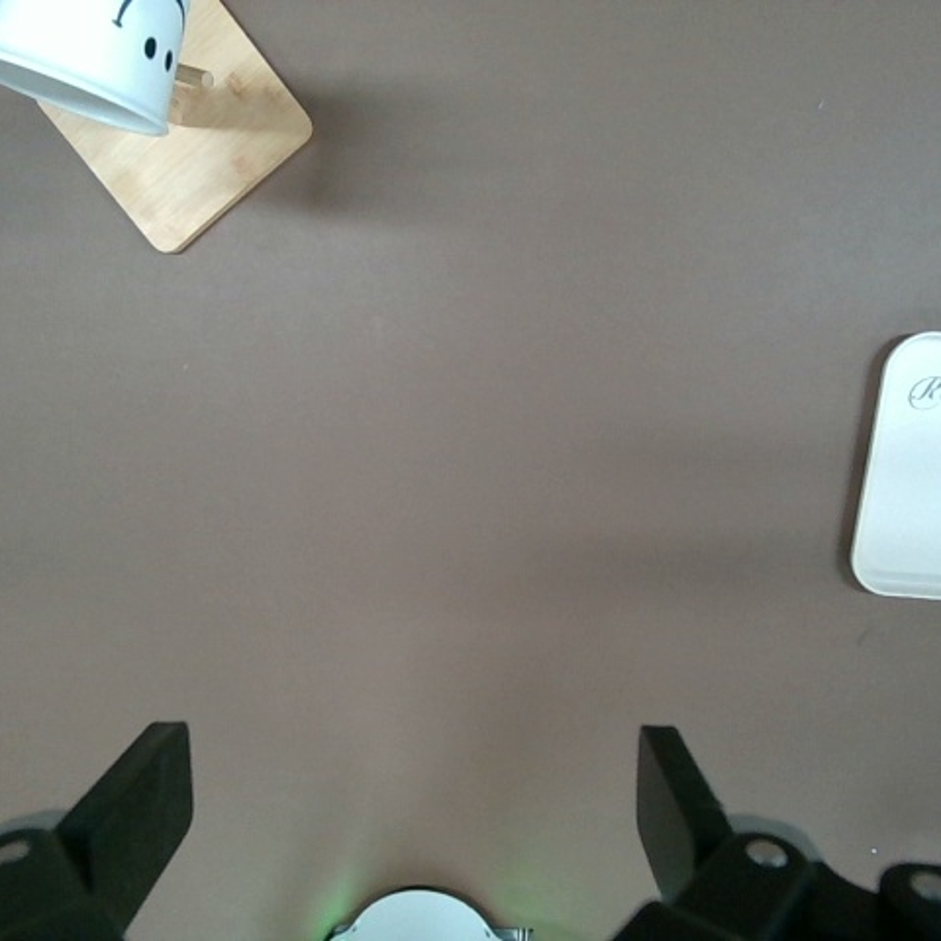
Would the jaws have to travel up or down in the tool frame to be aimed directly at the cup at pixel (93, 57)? Up
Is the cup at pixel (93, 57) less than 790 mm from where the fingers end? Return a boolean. True
